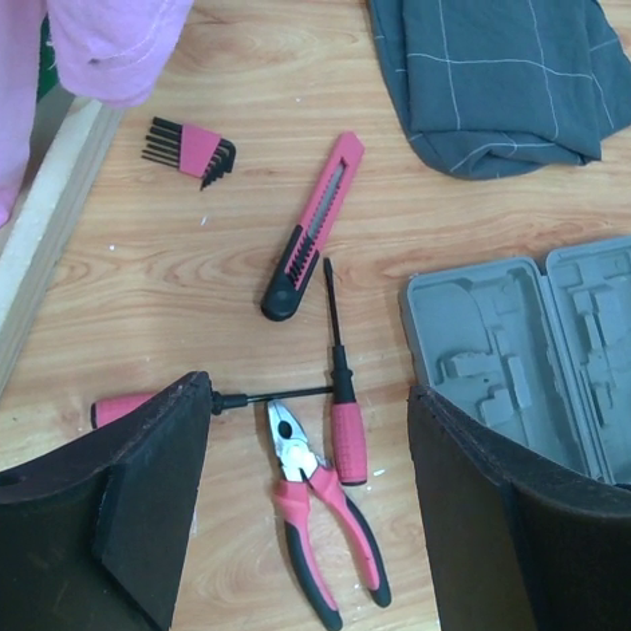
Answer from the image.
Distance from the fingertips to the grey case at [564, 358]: 331 mm.
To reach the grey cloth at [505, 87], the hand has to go right.
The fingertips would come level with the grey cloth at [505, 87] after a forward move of 348 mm.
